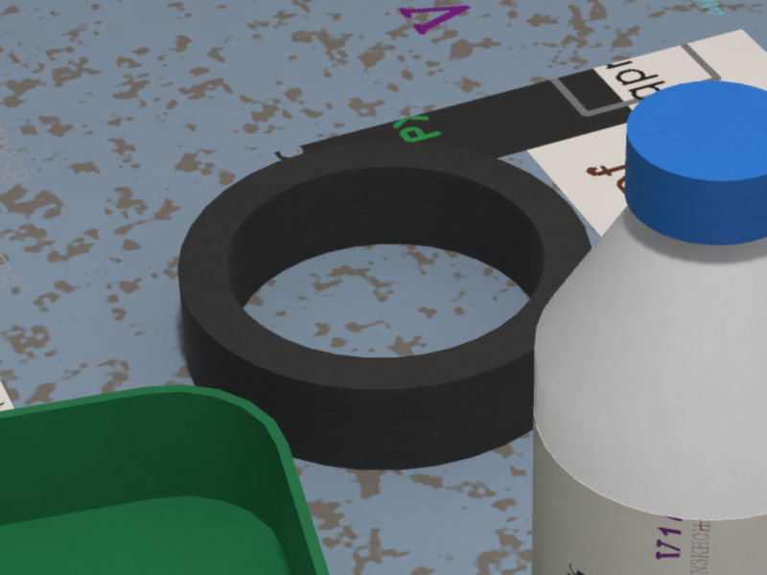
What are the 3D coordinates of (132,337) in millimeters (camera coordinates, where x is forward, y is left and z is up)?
(636, 61, -12)

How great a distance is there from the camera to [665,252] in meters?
0.436

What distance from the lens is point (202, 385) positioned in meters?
0.613

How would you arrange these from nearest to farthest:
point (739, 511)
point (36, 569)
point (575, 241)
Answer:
1. point (739, 511)
2. point (36, 569)
3. point (575, 241)

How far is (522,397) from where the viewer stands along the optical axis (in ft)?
1.955

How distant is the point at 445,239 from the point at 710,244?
9.14 inches

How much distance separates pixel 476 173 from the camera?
646 mm

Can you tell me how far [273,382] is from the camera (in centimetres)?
58.8

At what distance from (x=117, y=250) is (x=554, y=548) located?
0.223 meters

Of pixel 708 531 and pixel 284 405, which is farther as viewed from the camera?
pixel 284 405

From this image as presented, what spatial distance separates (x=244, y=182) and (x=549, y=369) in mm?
205

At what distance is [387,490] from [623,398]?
0.509 ft

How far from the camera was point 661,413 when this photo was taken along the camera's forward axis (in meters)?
0.439

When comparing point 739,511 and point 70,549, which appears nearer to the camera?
point 739,511

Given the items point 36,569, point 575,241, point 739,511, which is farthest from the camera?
point 575,241

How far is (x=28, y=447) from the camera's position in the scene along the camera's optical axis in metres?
0.567

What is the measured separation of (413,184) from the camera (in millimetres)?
652

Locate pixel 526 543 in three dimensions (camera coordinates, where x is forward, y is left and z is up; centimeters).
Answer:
(57.4, -3.2, -5.7)

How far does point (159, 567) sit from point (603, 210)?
0.171m

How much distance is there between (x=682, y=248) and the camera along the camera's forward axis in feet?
1.426

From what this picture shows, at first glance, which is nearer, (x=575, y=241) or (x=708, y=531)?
(x=708, y=531)

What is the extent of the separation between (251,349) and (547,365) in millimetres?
149

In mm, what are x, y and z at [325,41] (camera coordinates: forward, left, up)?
(742, 17, 70)
